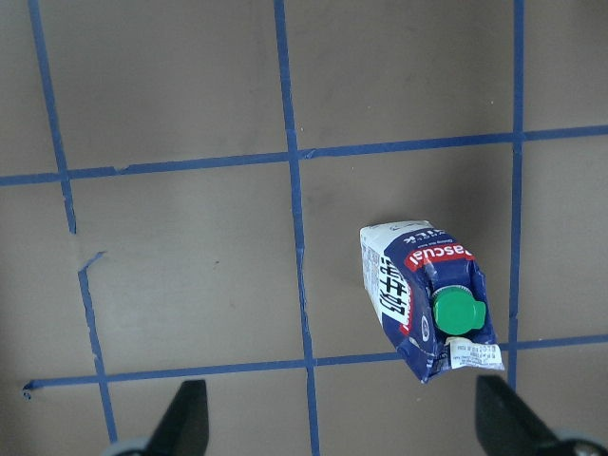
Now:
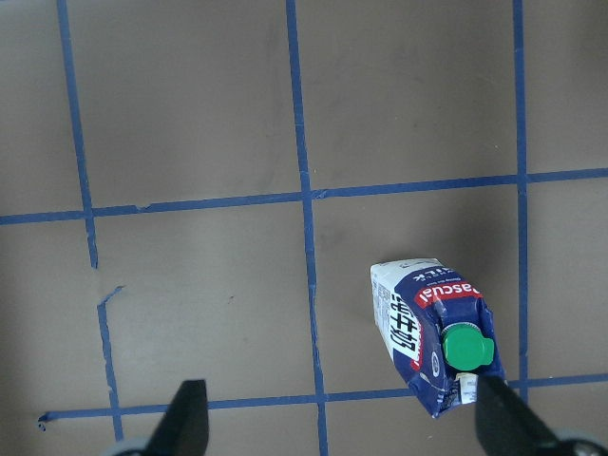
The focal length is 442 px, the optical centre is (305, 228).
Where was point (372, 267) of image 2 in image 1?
[362, 230]
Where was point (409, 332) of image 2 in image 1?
[399, 295]
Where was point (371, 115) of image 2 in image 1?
[362, 69]
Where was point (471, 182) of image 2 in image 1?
[465, 141]
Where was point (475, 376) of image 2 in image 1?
[465, 341]
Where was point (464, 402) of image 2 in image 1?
[454, 366]
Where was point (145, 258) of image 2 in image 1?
[126, 223]
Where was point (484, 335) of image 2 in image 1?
[476, 298]
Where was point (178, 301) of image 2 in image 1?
[161, 267]
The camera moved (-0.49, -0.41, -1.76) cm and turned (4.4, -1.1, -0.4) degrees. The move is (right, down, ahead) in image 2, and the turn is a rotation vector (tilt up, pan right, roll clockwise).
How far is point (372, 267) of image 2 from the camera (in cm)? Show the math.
Match in image 1: (362, 230)
Lens distortion: small
Corrected for the turn = (362, 230) rotated by (-4.4, 1.1, 0.4) degrees = (371, 265)
Shift in y = 265 − 267 = -2 px, too small to triangulate
Depth by eye ≈ 49.7 cm
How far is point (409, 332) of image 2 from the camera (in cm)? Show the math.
Match in image 1: (399, 295)
Lens distortion: small
Corrected for the turn = (399, 295) rotated by (-4.4, 1.1, 0.4) degrees = (409, 331)
Shift in y = 331 − 332 = -1 px, too small to triangulate
Depth by eye ≈ 37.4 cm
